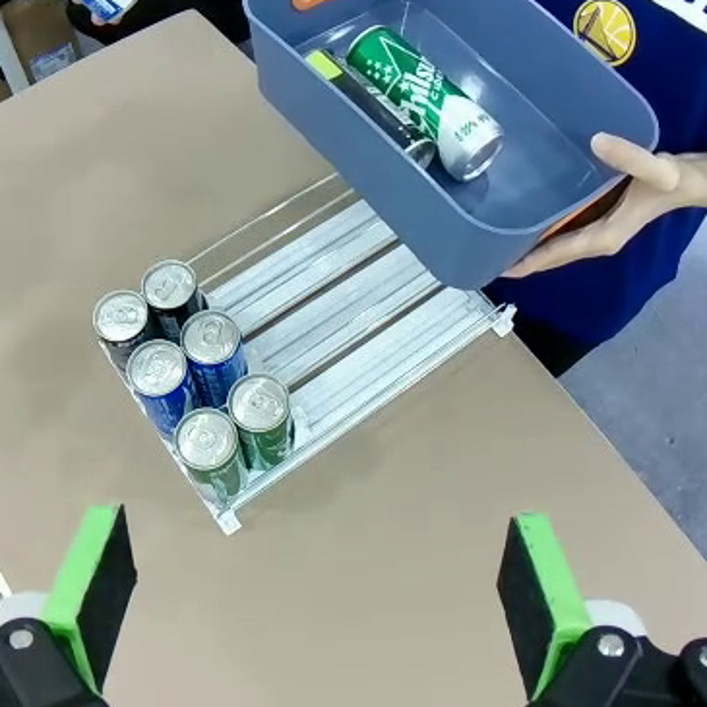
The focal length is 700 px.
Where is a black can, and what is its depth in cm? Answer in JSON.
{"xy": [171, 285], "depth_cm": 63.3}
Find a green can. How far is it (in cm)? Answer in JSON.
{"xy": [467, 136], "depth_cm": 46.0}
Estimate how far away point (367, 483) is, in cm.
67.9
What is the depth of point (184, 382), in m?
0.580
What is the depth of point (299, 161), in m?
0.852
